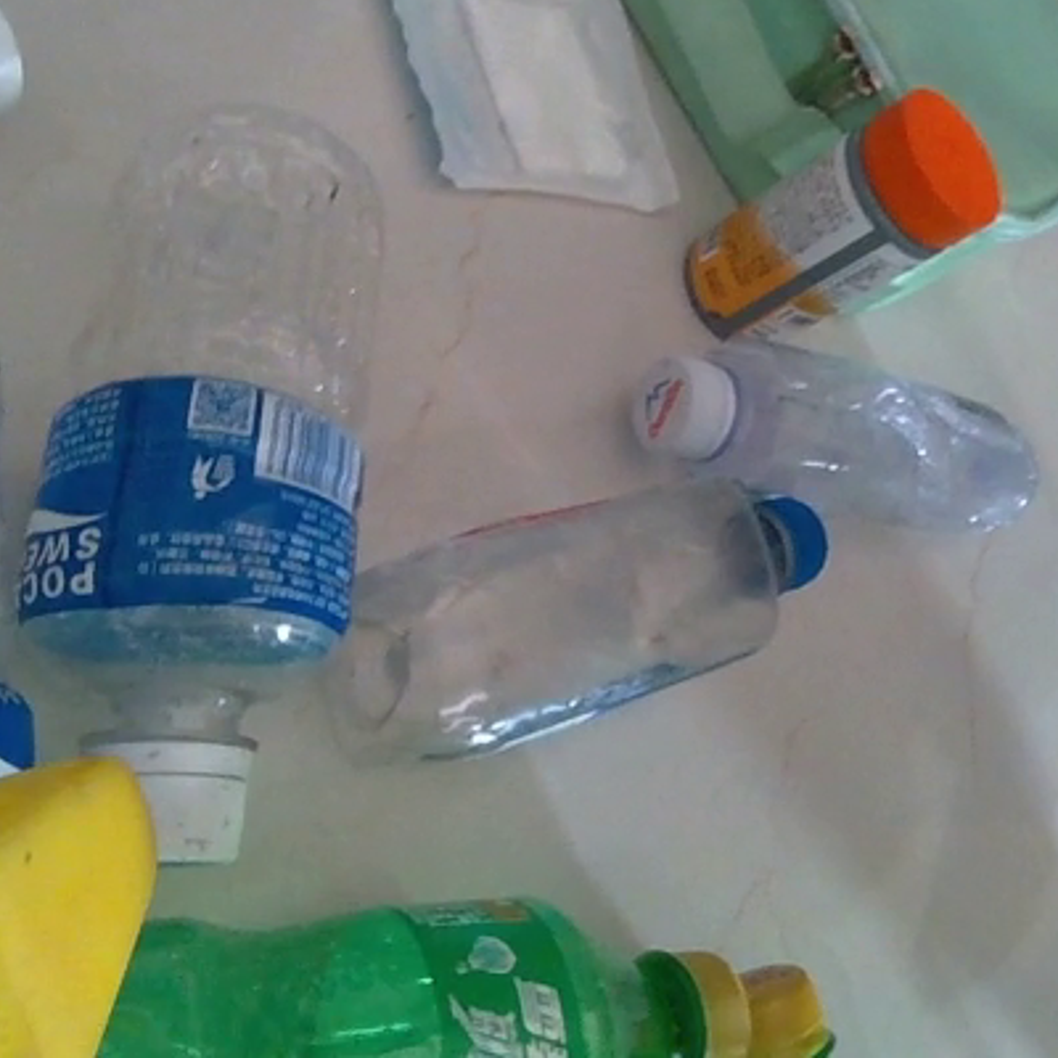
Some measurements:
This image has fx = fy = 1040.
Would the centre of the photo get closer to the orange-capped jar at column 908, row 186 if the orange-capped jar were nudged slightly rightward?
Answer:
no
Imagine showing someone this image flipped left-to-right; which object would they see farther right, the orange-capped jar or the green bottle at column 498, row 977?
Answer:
the green bottle
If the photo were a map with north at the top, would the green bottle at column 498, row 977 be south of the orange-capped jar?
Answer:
yes
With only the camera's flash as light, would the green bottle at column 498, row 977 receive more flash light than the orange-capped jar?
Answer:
yes
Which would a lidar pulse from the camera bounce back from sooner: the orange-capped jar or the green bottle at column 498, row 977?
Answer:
the green bottle
